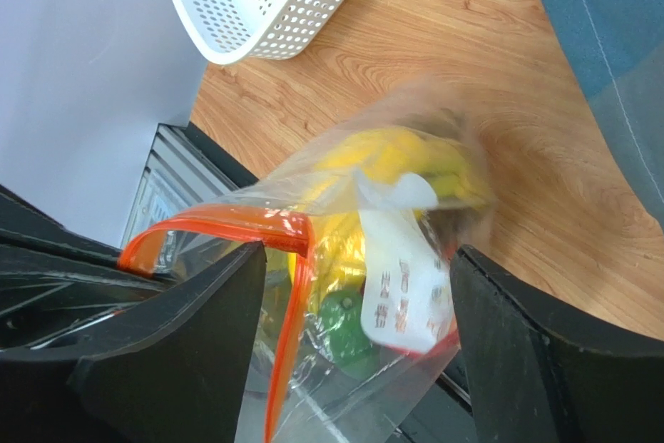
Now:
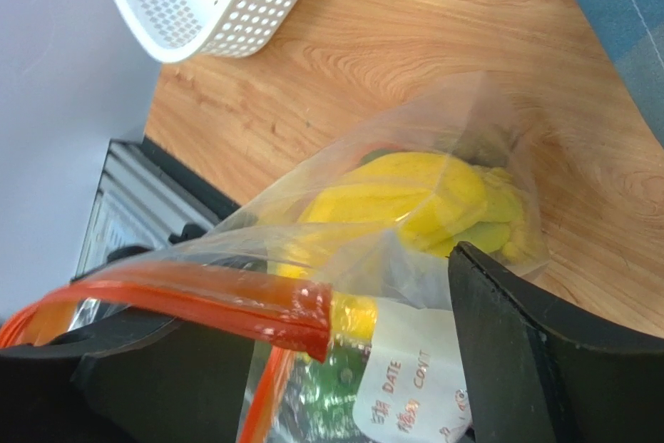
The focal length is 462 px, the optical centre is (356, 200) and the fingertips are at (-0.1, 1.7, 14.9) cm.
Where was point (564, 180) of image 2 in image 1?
[551, 190]
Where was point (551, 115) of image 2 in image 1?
[545, 134]
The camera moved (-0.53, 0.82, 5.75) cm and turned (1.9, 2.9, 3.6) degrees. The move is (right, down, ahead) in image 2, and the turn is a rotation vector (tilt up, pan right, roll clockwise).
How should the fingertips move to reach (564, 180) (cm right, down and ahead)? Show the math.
Same point in image 1: (551, 190)
Lens distortion: small
With the camera's turn undone = (551, 190) rotated by (-1.9, -2.9, -3.6) degrees = (523, 194)
Parallax in x = 523 - 564 = -41 px
Pixels from centre = 523 - 356 = 167 px
Depth = (focal length * move right - pixels from centre * move ahead) / parallax = (462 * (-0.53) - 167 * 5.75) / (-41) = (-244.86 - 960.25) / (-41) = -1205.11 / (-41) = 29.4 cm
Right of the camera = (x - centre x) * depth / focal length = (564 - 356) * 29.4 / 462 = 13.2 cm
Down from the camera = (y - centre y) * depth / focal length = (180 - 200) * 29.4 / 462 = -1.3 cm
From the fingertips = (right, down, depth) - fingertips = (13.2, -1.3, 29.4) - (-0.1, 1.7, 14.9) = (13.3, -3.0, 14.5) cm
Between the fingers? no
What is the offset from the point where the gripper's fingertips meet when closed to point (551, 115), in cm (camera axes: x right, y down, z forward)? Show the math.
Same point in image 1: (545, 134)
Lens distortion: small
With the camera's turn undone = (545, 134) rotated by (-1.9, -2.9, -3.6) degrees = (514, 140)
Parallax in x = 514 - 551 = -37 px
Pixels from centre = 514 - 356 = 158 px
Depth = (focal length * move right - pixels from centre * move ahead) / parallax = (462 * (-0.53) - 158 * 5.75) / (-37) = (-244.86 - 908.5) / (-37) = -1153.36 / (-37) = 31.2 cm
Right of the camera: about 13.3 cm
Down from the camera: about -5.8 cm
From the fingertips = (right, down, depth) - fingertips = (13.3, -5.8, 31.2) - (-0.1, 1.7, 14.9) = (13.4, -7.5, 16.3) cm
Between the fingers? no
